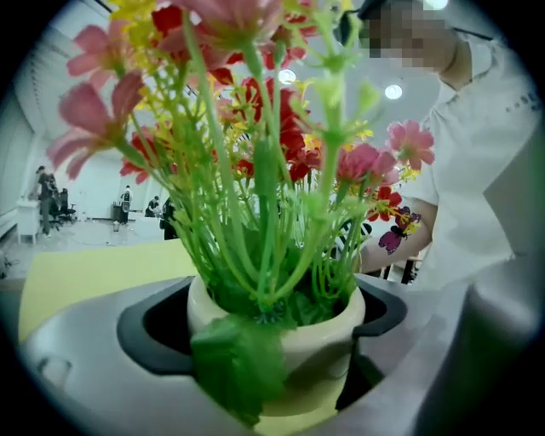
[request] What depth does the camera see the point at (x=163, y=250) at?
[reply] 55.1cm
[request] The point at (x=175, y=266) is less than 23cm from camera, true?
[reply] nope
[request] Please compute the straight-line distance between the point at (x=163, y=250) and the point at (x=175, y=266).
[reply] 19.1cm
